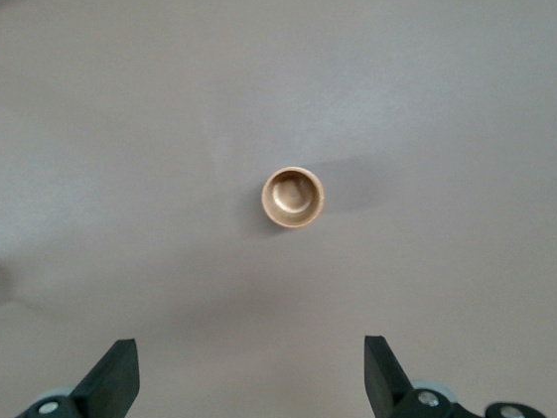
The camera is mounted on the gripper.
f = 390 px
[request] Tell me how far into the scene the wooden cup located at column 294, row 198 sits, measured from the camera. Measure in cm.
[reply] 60.5 centimetres from the camera.
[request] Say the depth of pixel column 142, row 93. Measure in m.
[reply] I'd say 0.618 metres.
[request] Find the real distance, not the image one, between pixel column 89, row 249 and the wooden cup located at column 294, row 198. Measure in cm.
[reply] Best guess: 36.0 centimetres.
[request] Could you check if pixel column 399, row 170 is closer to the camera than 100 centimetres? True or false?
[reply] True.
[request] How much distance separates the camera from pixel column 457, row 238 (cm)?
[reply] 62.4 centimetres or so.
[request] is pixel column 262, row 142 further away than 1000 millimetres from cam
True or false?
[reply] False.
